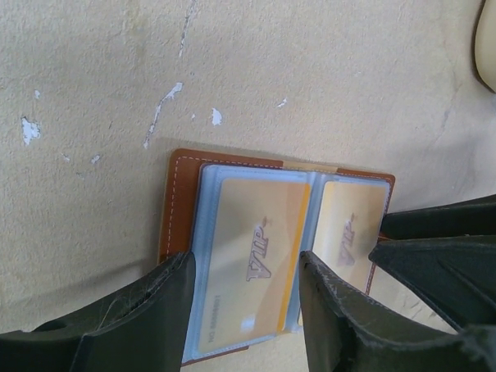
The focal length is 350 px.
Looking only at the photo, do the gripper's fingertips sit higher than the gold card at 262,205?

No.

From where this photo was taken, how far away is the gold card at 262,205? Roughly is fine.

168 millimetres.

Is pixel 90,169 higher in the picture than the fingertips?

Yes.

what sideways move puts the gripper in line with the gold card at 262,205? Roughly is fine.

7 millimetres right.

